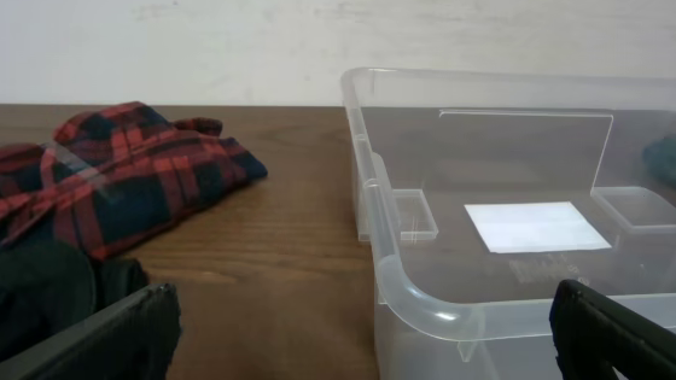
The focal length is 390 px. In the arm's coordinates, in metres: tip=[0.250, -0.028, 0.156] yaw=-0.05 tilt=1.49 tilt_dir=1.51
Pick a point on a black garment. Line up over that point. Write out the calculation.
Black garment: at (39, 287)
Going straight down, the gripper lands: below the image
Gap right in the image ≈ -0.186 m
Gap up in the image ≈ 0.103 m
Image right, in the arm's axes = (cos(yaw), sin(yaw)) = (cos(-0.05), sin(-0.05)) = (0.999, -0.050)
Image up, in the arm's axes = (-sin(yaw), cos(yaw)) = (0.050, 0.999)
Move = gap right · image right + gap up · image up = -0.186 · (0.999, -0.050) + 0.103 · (0.050, 0.999) = (-0.181, 0.112) m
Goal = tip + move = (0.250, -0.028) + (-0.181, 0.112) = (0.069, 0.084) m
Distance to move = √((-0.181)² + 0.112²) = 0.213 m
Lined up before the move (within 0.02 m)? 0.213 ≥ 0.02, so no
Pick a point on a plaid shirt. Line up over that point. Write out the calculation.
Plaid shirt: at (93, 191)
Going straight down, the gripper lands: below the image
Gap right in the image ≈ -0.209 m
Gap up in the image ≈ 0.202 m
Image right, in the arm's axes = (cos(yaw), sin(yaw)) = (cos(-0.05), sin(-0.05)) = (0.999, -0.050)
Image up, in the arm's axes = (-sin(yaw), cos(yaw)) = (0.050, 0.999)
Move = gap right · image right + gap up · image up = -0.209 · (0.999, -0.050) + 0.202 · (0.050, 0.999) = (-0.199, 0.212) m
Goal = tip + move = (0.250, -0.028) + (-0.199, 0.212) = (0.051, 0.184) m
Distance to move = √((-0.199)² + 0.212²) = 0.291 m
Lined up before the move (within 0.02 m)? 0.291 ≥ 0.02, so no
